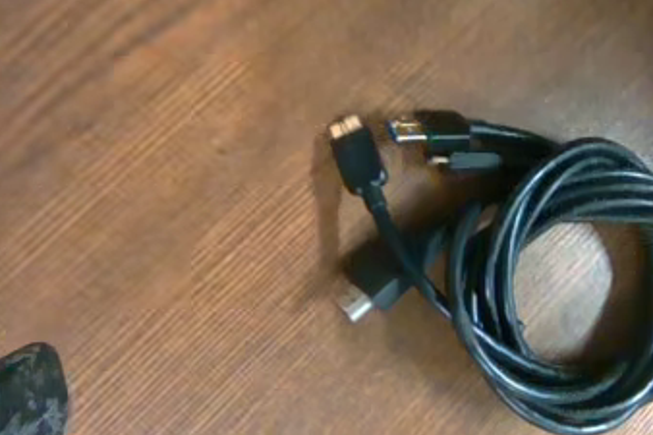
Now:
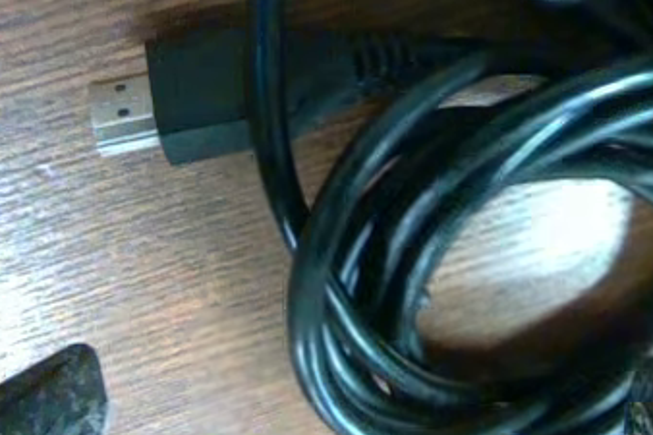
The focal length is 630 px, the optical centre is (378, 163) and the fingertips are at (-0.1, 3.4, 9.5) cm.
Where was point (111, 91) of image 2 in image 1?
[344, 295]
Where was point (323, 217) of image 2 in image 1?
[452, 292]
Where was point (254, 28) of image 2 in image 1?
[388, 237]
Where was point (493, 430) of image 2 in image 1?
[601, 382]
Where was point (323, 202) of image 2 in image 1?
[449, 286]
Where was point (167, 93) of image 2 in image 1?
[364, 281]
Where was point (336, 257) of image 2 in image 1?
[468, 311]
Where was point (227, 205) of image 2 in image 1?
[407, 337]
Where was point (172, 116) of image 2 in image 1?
[372, 288]
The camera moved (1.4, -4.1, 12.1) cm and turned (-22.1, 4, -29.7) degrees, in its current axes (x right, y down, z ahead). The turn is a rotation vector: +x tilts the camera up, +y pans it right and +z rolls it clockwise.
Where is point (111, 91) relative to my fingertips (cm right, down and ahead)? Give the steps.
Same point in image 1: (344, 295)
Lens distortion: small
Corrected for the turn = (344, 295) rotated by (22.1, -4, 29.7) degrees = (302, 13)
Shift in x = 302 − 111 = 191 px
Pixels from centre = 302 − 378 = -76 px
Depth = (focal length × move right − pixels from centre × move ahead) / shift = (630 × 1.4 − (-76) × 12.1) / 191 = (882 − (-919.6)) / 191 = 1801.6 / 191 = 9.4 cm
Right of the camera = (x − centre x) × depth / focal length = (111 − 378) × 9.4 / 630 = -4.0 cm
Down from the camera = (y − centre y) × depth / focal length = (91 − 163) × 9.4 / 630 = -1.1 cm
From the fingertips = (right, down, depth) − fingertips = (-4.0, -1.1, 9.4) − (-0.1, 3.4, 9.5) = (-3.9, -4.5, -0.1) cm
Between the fingers? no
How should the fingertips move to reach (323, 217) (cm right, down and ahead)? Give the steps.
Same point in image 1: (452, 292)
Lens distortion: small
Corrected for the turn = (452, 292) rotated by (22.1, -4, 29.7) degrees = (398, 65)
Shift in y = 65 − 217 = -152 px
Pixels from centre = 65 − 163 = -98 px
Depth = (focal length × move down − pixels from centre × move ahead) / shift = (630 × (-4.1) − (-98) × 12.1) / (-152) = (-2583 − (-1185.8)) / (-152) = -1397.2 / (-152) = 9.2 cm
Right of the camera = (x − centre x) × depth / focal length = (323 − 378) × 9.2 / 630 = -0.8 cm
Down from the camera = (y − centre y) × depth / focal length = (217 − 163) × 9.2 / 630 = 0.8 cm
From the fingertips = (right, down, depth) − fingertips = (-0.8, 0.8, 9.2) − (-0.1, 3.4, 9.5) = (-0.7, -2.6, -0.3) cm
Between the fingers? no
